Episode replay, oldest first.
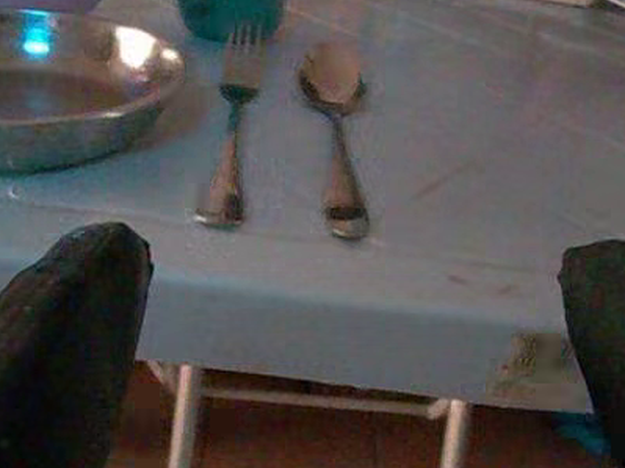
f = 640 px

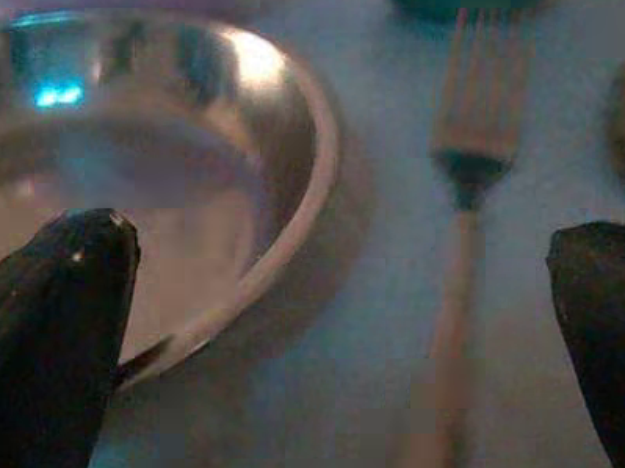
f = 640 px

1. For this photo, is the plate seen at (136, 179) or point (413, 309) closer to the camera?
The nearer one is point (413, 309).
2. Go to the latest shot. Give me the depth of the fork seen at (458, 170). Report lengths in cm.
16.6 cm, roughly.
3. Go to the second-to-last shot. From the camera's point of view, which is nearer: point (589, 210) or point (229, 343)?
Point (229, 343), it seems.
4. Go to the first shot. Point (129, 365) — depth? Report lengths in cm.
That's 9.1 cm.
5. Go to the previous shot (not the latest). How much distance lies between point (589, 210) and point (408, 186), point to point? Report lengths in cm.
Roughly 8.6 cm.
